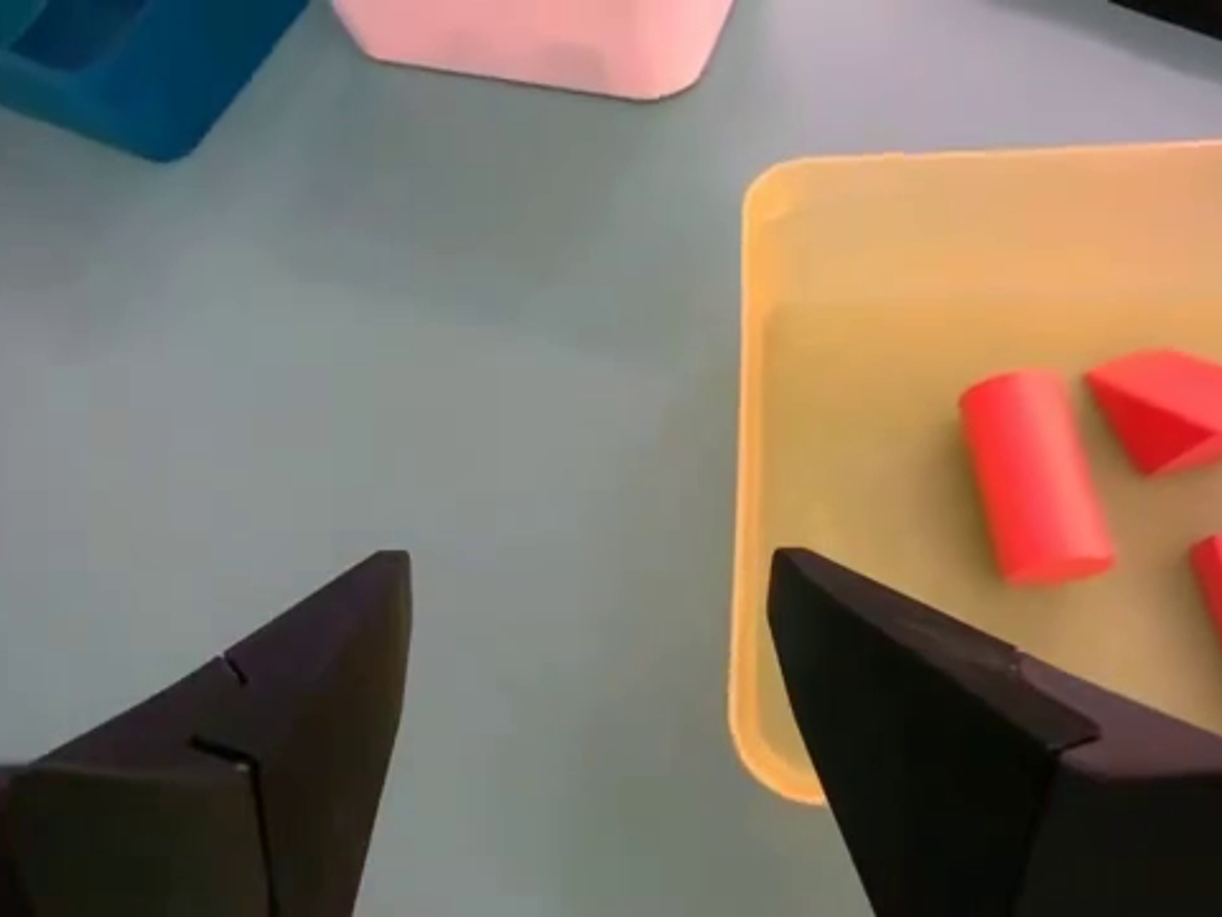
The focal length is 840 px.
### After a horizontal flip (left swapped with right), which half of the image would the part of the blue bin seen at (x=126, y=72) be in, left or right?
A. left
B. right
B. right

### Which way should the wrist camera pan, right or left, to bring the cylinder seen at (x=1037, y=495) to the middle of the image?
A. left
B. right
B. right

